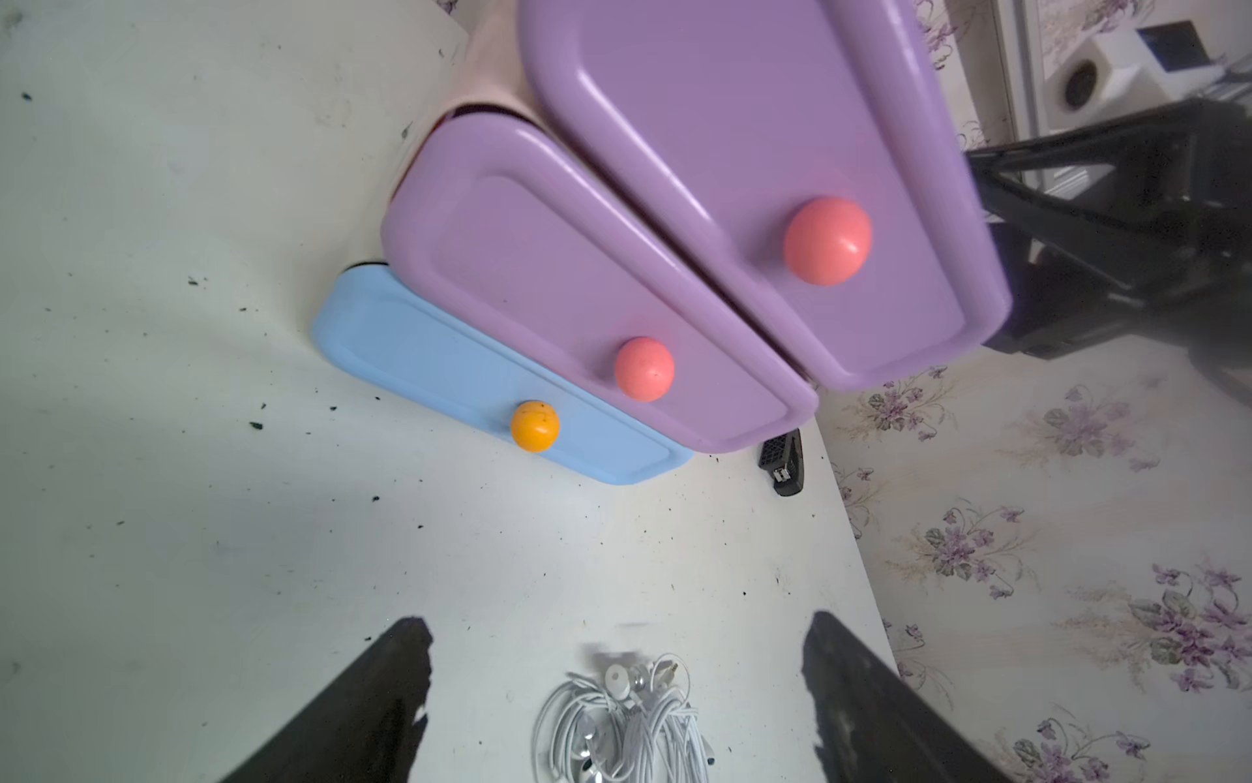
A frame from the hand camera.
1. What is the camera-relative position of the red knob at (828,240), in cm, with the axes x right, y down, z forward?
[6.1, -3.9, 12.6]
